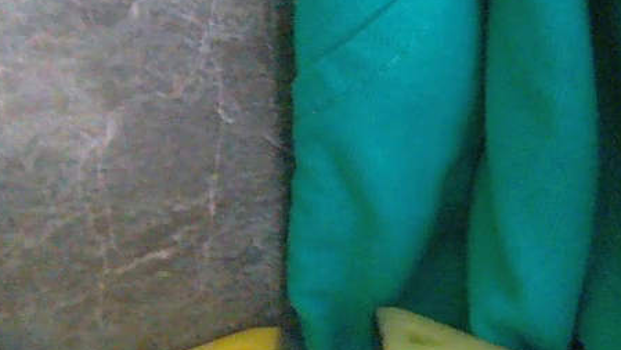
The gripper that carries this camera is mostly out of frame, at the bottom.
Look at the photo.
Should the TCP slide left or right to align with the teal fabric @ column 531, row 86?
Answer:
right
